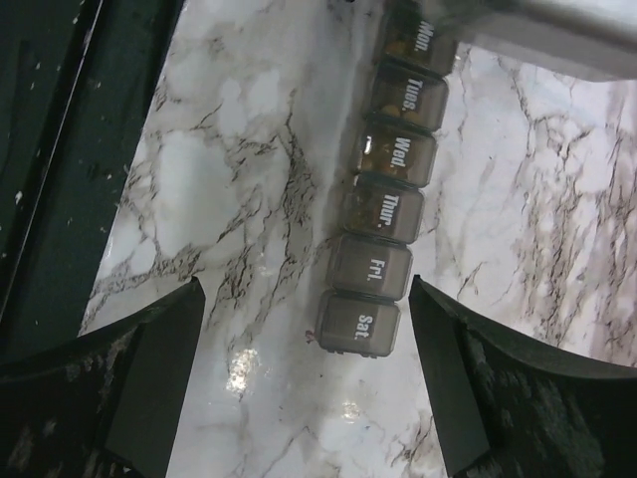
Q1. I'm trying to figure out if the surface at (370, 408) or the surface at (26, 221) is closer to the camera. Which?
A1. the surface at (26, 221)

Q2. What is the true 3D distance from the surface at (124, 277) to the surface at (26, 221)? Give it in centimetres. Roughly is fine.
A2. approximately 5 cm

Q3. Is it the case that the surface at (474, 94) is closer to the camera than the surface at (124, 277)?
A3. no

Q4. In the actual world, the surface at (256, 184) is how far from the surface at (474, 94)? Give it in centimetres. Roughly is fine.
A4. approximately 14 cm

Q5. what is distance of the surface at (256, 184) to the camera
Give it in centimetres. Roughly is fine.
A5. approximately 19 cm

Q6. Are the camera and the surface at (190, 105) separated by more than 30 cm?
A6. no

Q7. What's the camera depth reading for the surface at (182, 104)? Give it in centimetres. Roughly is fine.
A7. approximately 18 cm

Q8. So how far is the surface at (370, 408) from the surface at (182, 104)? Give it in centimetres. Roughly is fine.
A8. approximately 19 cm

